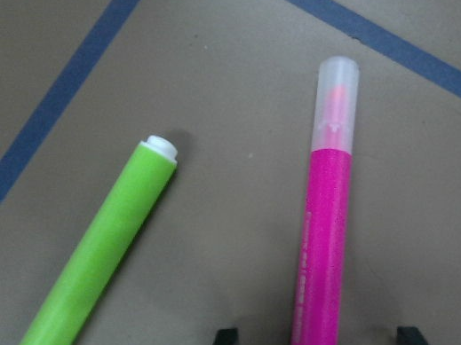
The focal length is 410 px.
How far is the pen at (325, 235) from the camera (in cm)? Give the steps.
Real span ≈ 1.6 cm
Edge pixels: (302, 234), (345, 237)
Apparent span = √((345 − 302)² + (237 − 234)²) = 43 px
Distance = focal length × real span ÷ apparent span = 410 × 1.6 ÷ 43 = 15.3 cm
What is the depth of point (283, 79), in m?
0.167
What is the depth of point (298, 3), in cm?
17.2
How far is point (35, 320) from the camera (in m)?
0.143
